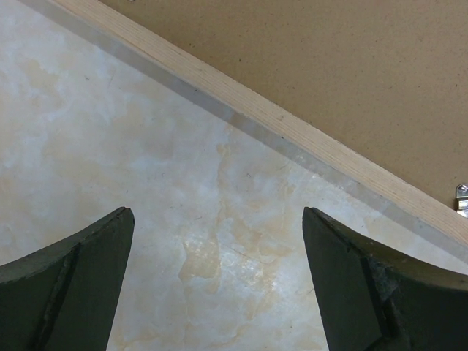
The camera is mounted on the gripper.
- the small metal clip located at column 463, row 190 forward offset from fingertips along the gripper's pointing direction: 3.7 cm.
- left/right shift for the brown backing board located at column 395, row 72: Right 10.5 cm.
- L/R of the small metal clip located at column 463, row 190 w.r.t. gripper: Right.
- forward reach from the jaw tips to the brown backing board located at column 395, row 72: 8.5 cm.
